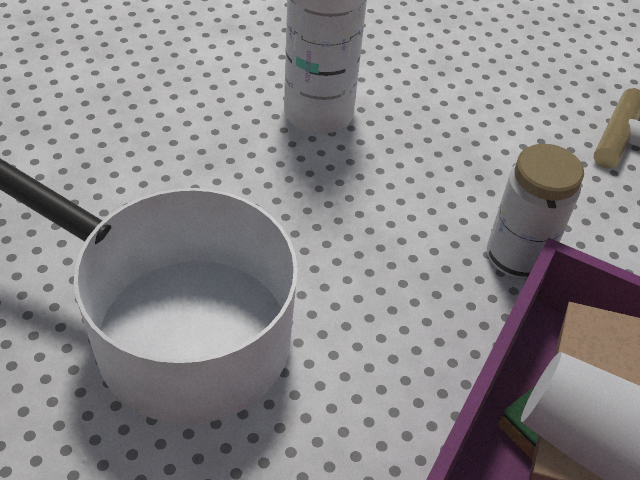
Prompt: From the camera's point of view, which is nearer: the jar at [534, 207] or point [153, 367]?
Response: point [153, 367]

Prompt: From the camera's point of view, which is nearer: point [500, 335] or point [321, 5]?
Response: point [500, 335]

Prompt: From the camera's point of view, which is nearer: point [139, 20] or point [105, 283]?
Response: point [105, 283]

Prompt: Between the jar at [534, 207] and point [105, 283], what's the distance? I need it in cm.
Response: 36.5

Prompt: Is the pot at [179, 296] less than 97 centimeters away from where the picture was taken? Reply YES or NO.
Response: YES.

Prompt: How far into the scene is point [514, 369], counting from the camera? I need it in cm.
Response: 72.6

Prompt: From this vantage point, how far off is point [371, 271]? I need it in cm.
Response: 79.0

